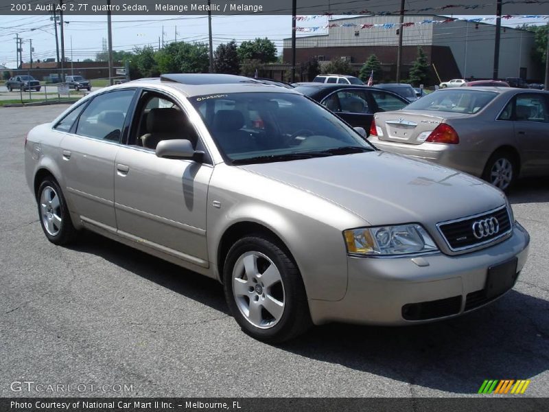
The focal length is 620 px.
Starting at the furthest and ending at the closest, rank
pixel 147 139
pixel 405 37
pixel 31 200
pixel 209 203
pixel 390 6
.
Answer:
1. pixel 405 37
2. pixel 390 6
3. pixel 31 200
4. pixel 147 139
5. pixel 209 203

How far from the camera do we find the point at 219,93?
487 cm

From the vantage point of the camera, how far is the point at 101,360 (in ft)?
12.0

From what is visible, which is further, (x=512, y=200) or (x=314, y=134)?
(x=512, y=200)

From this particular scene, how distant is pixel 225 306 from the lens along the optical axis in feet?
15.0

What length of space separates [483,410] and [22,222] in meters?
5.65

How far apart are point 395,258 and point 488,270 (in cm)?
61

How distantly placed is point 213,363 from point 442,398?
1290 millimetres

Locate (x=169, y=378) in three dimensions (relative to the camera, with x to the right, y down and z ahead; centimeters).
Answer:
(-58, 95, 343)

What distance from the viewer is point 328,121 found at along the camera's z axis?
5.20 metres

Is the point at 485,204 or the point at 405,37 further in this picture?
the point at 405,37

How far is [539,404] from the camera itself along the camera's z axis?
3166 millimetres

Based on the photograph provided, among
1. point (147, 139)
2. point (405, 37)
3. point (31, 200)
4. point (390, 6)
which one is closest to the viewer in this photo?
point (147, 139)

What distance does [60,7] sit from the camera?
182 feet

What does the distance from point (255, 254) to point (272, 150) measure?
3.21ft

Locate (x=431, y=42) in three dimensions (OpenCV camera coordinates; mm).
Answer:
(19293, -20050, 76062)

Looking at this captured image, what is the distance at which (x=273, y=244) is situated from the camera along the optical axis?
3.69 meters

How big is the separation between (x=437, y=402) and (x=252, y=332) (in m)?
1.23

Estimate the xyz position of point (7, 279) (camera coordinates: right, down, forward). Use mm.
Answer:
(-2216, 613, 5160)

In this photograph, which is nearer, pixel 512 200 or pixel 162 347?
pixel 162 347

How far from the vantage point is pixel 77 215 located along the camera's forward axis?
5.66m

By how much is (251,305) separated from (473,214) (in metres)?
1.47

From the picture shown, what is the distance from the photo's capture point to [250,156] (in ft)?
14.3
